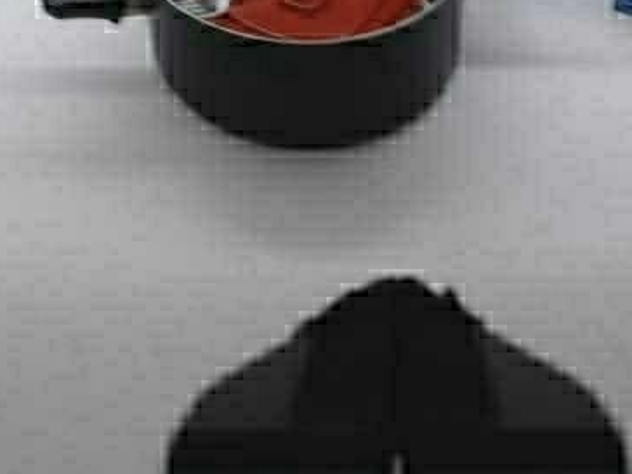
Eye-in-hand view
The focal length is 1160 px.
<question>How much depth separates the spot at 532,294 from the spot at 72,21?</question>
<answer>About 19.2 cm.</answer>
<question>How much depth separates the spot at 318,77 from the spot at 540,61?</question>
<answer>About 12.2 cm.</answer>
<question>depth from camera for the spot at 407,80</question>
<answer>About 78.2 cm.</answer>
<question>depth of the spot at 419,252</question>
<answer>About 75.5 cm.</answer>
<question>For the log: distance between the spot at 407,80 and the spot at 72,21?</question>
<answer>About 29.2 cm.</answer>
<question>How far is it from the spot at 532,294 over to the spot at 9,282?</question>
<answer>About 33.6 cm.</answer>
